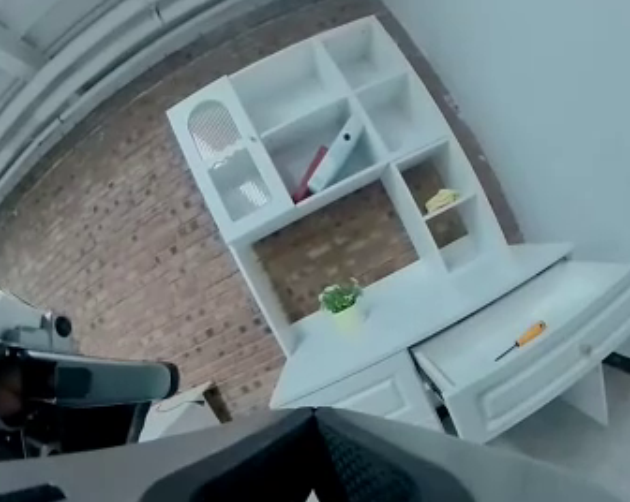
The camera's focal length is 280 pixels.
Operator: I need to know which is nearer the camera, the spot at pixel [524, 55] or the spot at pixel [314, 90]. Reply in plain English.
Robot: The nearer one is the spot at pixel [524, 55].
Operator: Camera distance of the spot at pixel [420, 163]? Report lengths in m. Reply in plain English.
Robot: Somewhere near 1.35 meters.
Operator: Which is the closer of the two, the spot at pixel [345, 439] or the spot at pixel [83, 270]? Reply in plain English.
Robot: It looks like the spot at pixel [345, 439] is nearer.
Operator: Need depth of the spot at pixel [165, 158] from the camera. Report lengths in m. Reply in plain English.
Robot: It's about 1.43 meters away.
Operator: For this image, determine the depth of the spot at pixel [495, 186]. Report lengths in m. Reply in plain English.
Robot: The depth is 1.36 meters.
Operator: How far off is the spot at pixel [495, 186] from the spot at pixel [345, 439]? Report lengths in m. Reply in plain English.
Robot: roughly 1.65 meters
